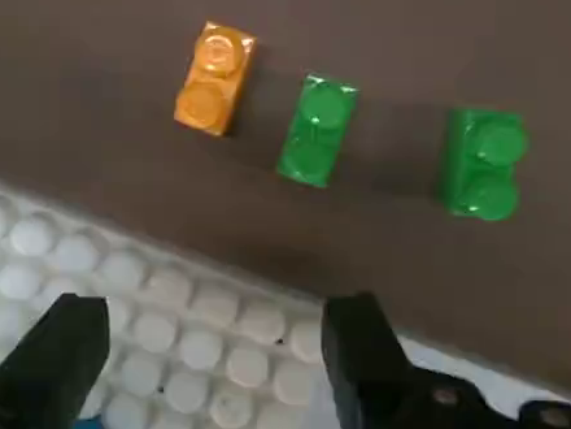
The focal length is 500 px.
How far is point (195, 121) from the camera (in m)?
0.28
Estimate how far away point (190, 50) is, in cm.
33.3
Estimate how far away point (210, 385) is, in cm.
32.2
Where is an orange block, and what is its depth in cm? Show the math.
Location: (213, 79)
Endpoints: (197, 129), (231, 28)
Size in pixels = sqrt((231 - 197)^2 + (129 - 28)^2) = 107 px
True size: about 5.9 cm
Distance from the camera = focal length * true size / size in pixels = 500 * 5.9 / 107 = 27.6 cm
